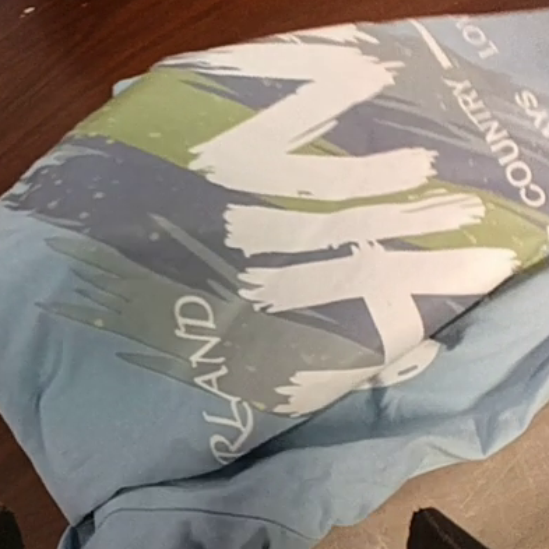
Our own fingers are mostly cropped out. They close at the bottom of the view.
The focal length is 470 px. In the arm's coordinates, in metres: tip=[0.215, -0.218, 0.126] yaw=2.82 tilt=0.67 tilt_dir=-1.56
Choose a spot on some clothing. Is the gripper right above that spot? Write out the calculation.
Clothing: pixel (235, 324)
Going straight down, the gripper lands at: (260, 486)
Error right in the image ≈ -0.013 m
Error up in the image ≈ 0.060 m
Image right, in the arm's axes = (cos(yaw), sin(yaw)) = (cos(2.82), sin(2.82)) = (-0.949, 0.316)
Image up, in the arm's axes = (-sin(yaw), cos(yaw)) = (-0.316, -0.949)
Move = error right × image right + error up × image up = -0.013 × (-0.949, 0.316) + 0.060 × (-0.316, -0.949) = (-0.007, -0.061) m
Goal = tip + move = (0.215, -0.218) + (-0.007, -0.061) = (0.208, -0.279) m
Length of the move = √((-0.007)² + (-0.061)²) = 0.061 m
Lined up (within 0.02 m)? 0.061 ≥ 0.02, so no
